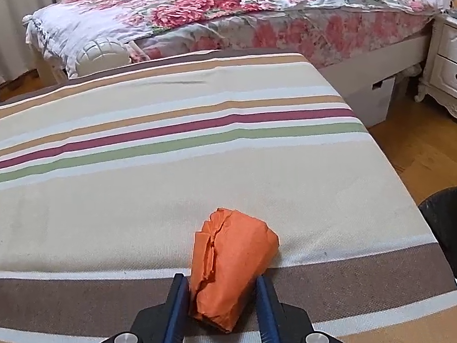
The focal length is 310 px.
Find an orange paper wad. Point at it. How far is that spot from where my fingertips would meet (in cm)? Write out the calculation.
Where the fingertips would meet: at (225, 292), depth ≈ 12.9 cm
Orange paper wad: at (230, 268), depth ≈ 11.8 cm
Forward = object depth - fingertip depth = 11.8 - 12.9 = -1.1 cm
Right of the fingertips ≈ 0.2 cm
Down from the fingertips ≈ -1.3 cm
Straight-line distance = sqrt(forward^2 + right^2 + down^2) = sqrt((-1.1)^2 + 0.2^2 + (-1.3)^2) = 1.7 cm
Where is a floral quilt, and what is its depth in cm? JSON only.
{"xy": [252, 3], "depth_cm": 58.1}
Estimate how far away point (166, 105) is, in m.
0.242
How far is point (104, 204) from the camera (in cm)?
17.4
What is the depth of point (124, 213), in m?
0.167
